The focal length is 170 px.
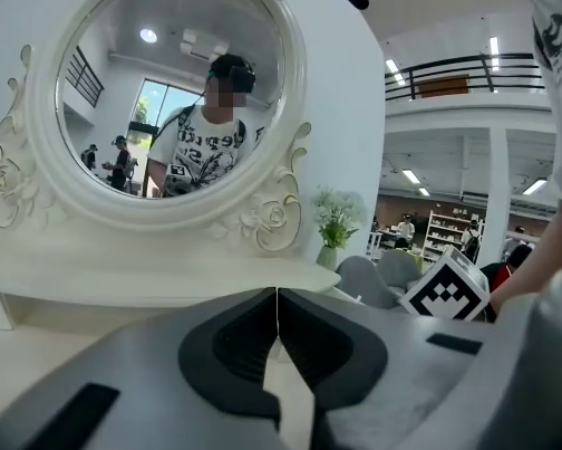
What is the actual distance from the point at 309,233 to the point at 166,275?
1.126 ft

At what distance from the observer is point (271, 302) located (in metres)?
0.10

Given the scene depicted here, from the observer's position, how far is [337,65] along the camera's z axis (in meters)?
0.41

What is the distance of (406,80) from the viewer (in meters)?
2.04

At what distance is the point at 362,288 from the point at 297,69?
2.798 ft

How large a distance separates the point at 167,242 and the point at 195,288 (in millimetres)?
93

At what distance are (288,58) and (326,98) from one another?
0.17 metres

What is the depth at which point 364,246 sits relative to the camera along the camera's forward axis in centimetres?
81.9

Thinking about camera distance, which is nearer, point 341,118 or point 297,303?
point 297,303

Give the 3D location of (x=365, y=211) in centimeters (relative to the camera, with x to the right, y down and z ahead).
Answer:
(19.2, -2.8, 36.1)

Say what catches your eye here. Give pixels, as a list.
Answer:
- oval mirror (172, 88)

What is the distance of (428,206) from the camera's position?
424.8 centimetres

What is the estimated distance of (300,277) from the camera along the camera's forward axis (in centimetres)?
32.8

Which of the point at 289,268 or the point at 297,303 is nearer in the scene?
the point at 297,303

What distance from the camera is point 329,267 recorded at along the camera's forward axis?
443mm

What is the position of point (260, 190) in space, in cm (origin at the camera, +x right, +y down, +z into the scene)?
(-4.1, -6.8, 32.6)

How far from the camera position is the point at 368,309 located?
7.8 cm

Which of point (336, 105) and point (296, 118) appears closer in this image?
point (296, 118)
